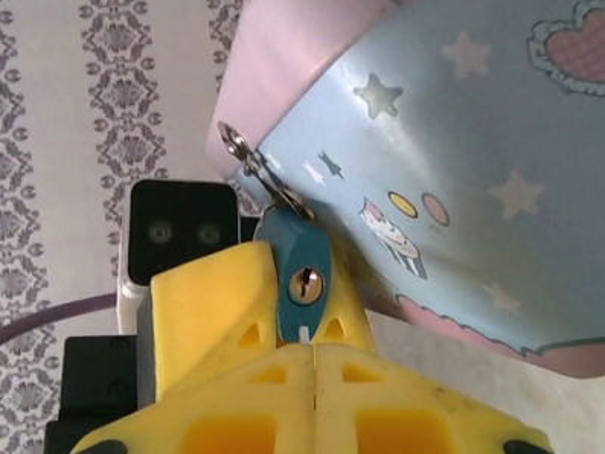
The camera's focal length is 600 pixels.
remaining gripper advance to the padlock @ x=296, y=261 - 3.7 cm
